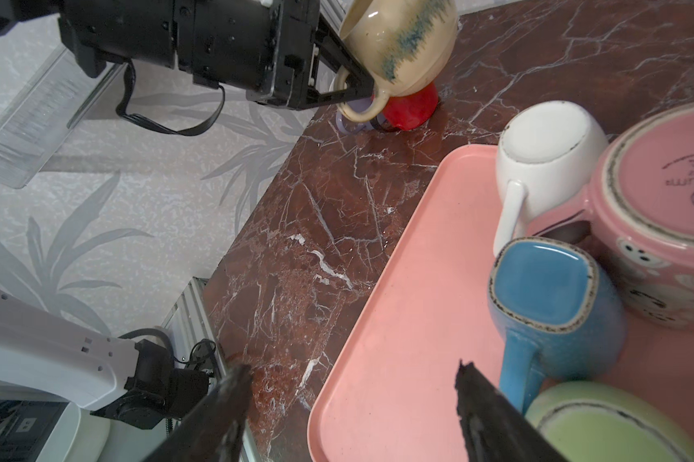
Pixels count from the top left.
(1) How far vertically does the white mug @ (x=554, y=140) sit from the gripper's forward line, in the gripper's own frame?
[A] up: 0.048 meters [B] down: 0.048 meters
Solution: A
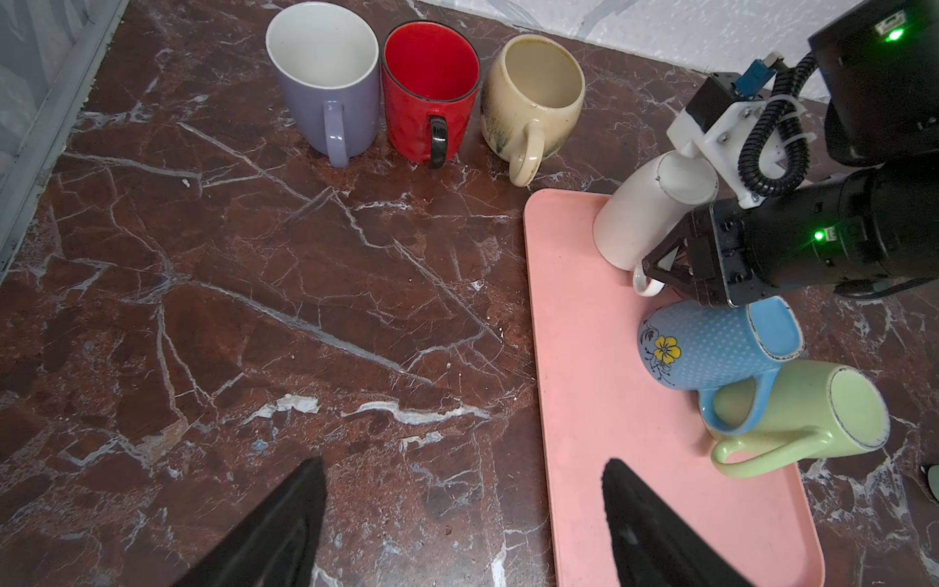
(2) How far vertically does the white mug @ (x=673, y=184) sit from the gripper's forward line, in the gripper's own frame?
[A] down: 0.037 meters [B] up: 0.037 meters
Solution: B
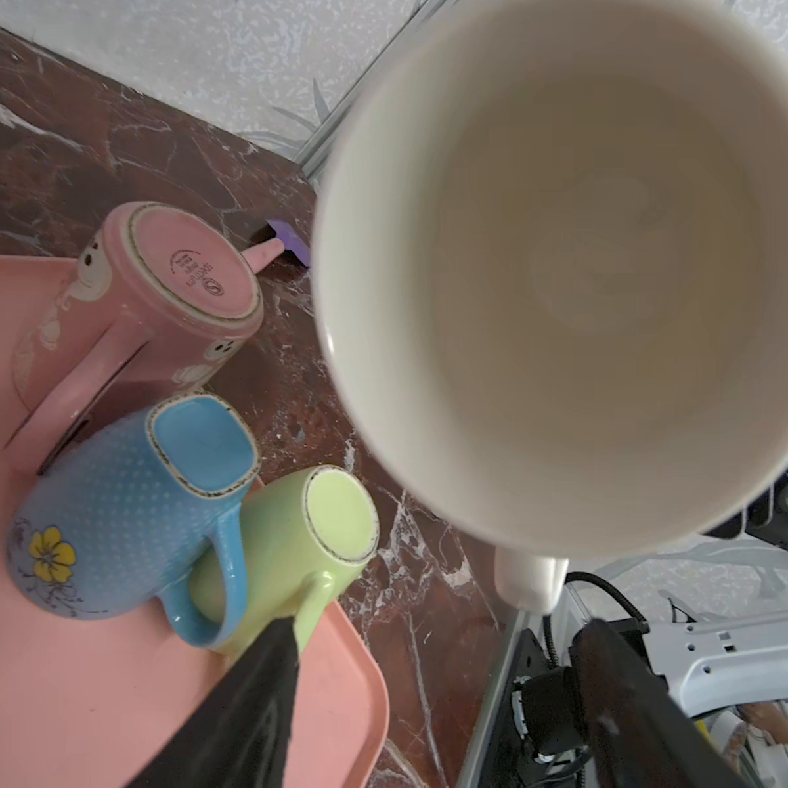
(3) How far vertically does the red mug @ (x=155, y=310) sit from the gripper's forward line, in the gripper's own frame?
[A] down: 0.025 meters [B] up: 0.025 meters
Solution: B
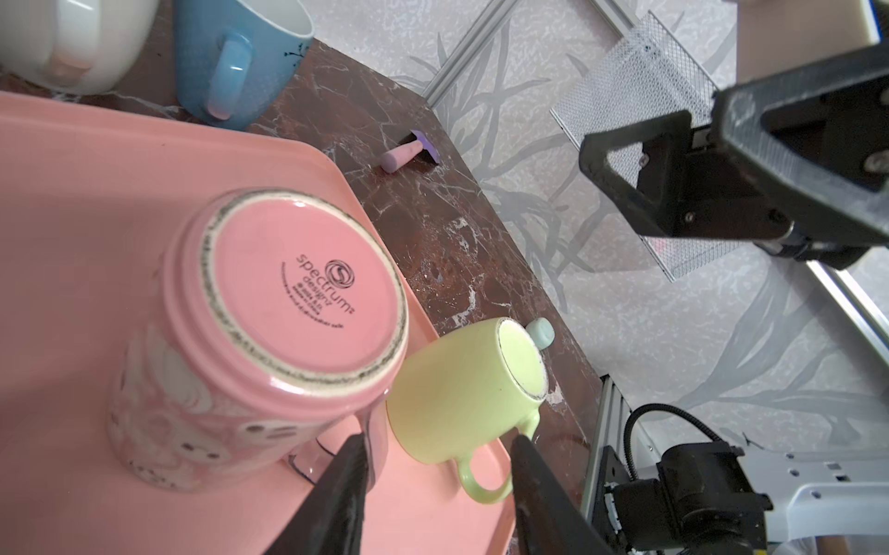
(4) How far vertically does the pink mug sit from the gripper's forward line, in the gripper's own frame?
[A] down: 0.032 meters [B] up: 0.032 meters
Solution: B
